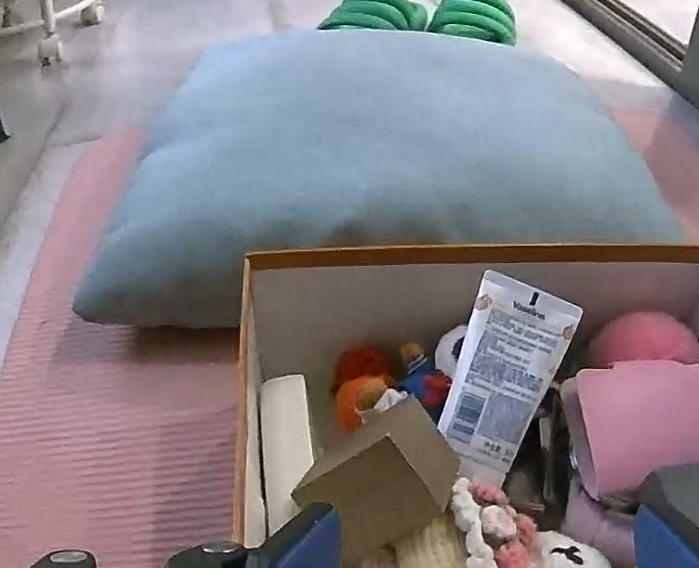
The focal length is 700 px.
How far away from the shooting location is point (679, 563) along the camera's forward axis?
3.76 inches

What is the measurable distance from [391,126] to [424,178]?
0.07m

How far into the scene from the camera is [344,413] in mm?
378

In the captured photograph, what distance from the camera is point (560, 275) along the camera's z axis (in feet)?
1.20

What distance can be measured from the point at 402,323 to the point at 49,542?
0.24 metres

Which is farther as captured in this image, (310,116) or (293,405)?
(310,116)

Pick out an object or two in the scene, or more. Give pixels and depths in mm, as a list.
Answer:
- ribbed pink mat (116, 417): 426 mm

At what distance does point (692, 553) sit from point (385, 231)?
339mm

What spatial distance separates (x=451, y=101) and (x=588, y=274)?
0.22m

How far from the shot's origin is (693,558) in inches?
3.58

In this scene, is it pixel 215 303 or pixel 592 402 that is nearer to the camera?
pixel 592 402

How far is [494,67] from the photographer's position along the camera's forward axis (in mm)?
603

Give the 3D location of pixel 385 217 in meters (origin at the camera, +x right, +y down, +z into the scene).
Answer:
(0.021, -0.040, 0.425)

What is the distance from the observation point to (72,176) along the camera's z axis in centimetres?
69.3

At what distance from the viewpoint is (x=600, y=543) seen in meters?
0.29

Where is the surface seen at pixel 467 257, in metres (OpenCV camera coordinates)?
(0.061, -0.014, 0.360)

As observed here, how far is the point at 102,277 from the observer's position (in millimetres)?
449
